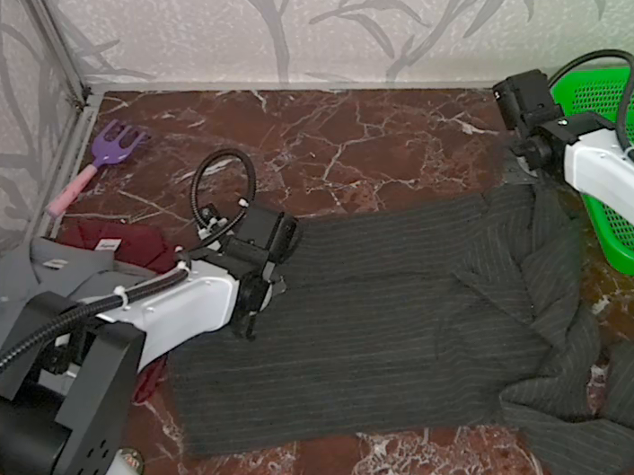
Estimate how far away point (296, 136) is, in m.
1.18
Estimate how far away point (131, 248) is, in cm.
100.3
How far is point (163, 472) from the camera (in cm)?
82.4
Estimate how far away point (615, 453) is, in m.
0.79
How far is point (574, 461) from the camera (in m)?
0.79
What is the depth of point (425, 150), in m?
1.16
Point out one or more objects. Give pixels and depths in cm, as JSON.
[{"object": "purple pink toy rake", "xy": [110, 149], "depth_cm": 114.7}]
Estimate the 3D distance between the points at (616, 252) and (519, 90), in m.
0.30
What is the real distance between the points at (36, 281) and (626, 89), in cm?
80.4
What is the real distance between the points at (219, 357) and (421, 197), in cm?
40.4
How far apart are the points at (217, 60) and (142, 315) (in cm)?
78.9
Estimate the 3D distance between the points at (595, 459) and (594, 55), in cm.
49.8
